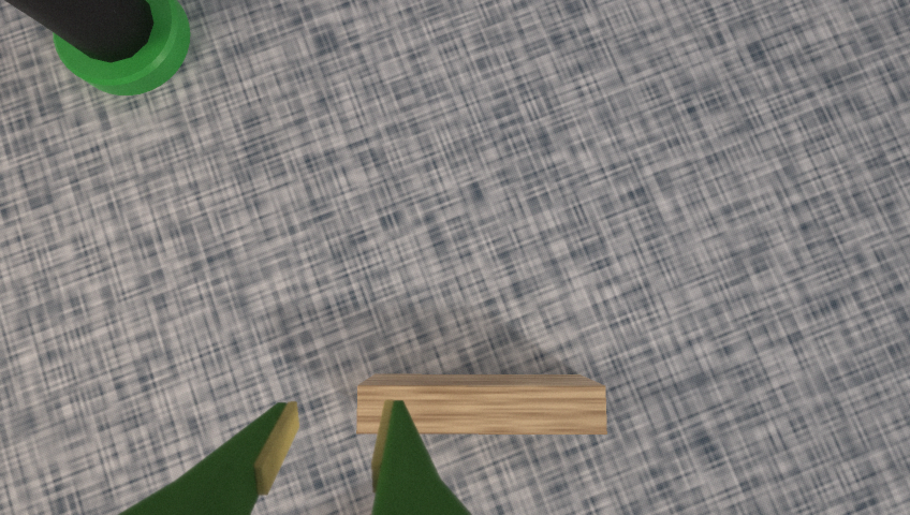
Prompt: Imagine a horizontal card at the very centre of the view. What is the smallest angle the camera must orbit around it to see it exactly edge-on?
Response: approx. 83°

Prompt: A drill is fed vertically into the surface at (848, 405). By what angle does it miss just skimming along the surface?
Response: approx. 90°

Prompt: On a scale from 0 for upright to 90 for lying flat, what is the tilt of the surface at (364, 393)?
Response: approx. 88°

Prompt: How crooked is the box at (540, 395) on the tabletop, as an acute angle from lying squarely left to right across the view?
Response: approx. 0°

